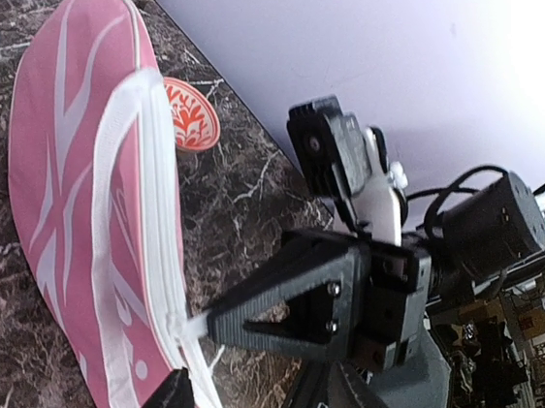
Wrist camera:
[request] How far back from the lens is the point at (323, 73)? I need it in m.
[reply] 0.605
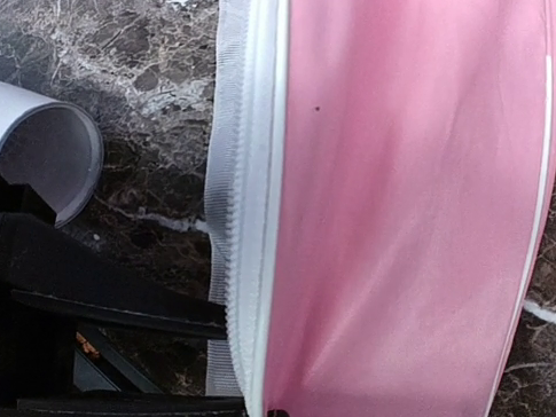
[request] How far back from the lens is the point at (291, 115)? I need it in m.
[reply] 0.087
